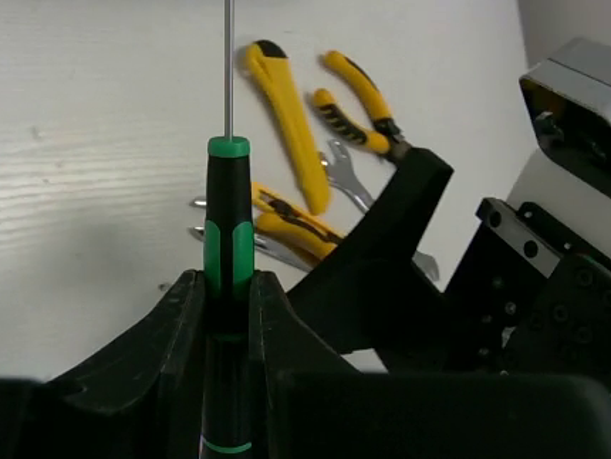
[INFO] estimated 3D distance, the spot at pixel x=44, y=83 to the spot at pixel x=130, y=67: 5.1 cm
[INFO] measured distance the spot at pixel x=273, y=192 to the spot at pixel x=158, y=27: 12.5 cm
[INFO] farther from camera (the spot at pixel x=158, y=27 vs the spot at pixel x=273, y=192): The spot at pixel x=273, y=192
